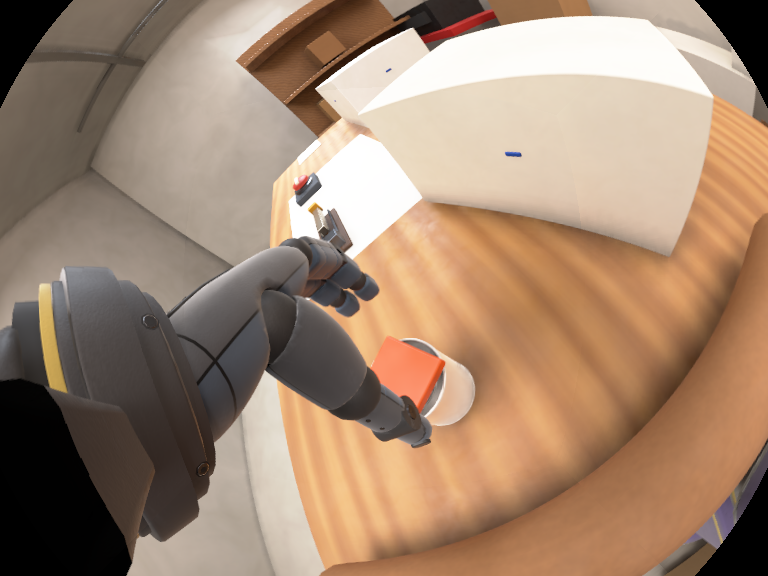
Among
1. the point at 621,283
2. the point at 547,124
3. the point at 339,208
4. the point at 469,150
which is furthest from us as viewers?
the point at 339,208

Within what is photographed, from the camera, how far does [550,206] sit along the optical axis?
0.229m

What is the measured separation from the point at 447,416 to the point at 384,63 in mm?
904

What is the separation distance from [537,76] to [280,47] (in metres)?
2.362

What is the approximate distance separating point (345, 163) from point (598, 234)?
26.75 inches

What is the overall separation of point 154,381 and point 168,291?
2.657 metres

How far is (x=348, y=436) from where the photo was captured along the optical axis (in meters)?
0.279

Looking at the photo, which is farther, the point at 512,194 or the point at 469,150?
the point at 512,194

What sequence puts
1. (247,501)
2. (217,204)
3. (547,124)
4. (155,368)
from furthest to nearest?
(217,204) > (247,501) > (547,124) > (155,368)

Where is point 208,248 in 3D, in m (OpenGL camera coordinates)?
(-2.135, 0.480, -2.576)

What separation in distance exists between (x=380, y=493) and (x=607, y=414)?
24.1 cm

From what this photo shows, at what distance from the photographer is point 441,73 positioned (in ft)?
0.655

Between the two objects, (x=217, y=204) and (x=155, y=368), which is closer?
(x=155, y=368)

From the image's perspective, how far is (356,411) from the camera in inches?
3.20

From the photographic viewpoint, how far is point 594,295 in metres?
0.190

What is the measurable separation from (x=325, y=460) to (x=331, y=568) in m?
0.151

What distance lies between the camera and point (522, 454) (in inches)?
6.61

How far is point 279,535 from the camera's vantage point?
96.2 cm

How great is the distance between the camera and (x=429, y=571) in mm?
96

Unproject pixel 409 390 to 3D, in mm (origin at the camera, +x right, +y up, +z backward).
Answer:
(18, -72, -168)

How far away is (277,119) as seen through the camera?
2.013 metres

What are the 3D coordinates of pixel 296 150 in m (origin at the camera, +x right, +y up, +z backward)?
(-0.918, 1.443, -2.307)

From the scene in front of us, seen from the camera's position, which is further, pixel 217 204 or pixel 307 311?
pixel 217 204
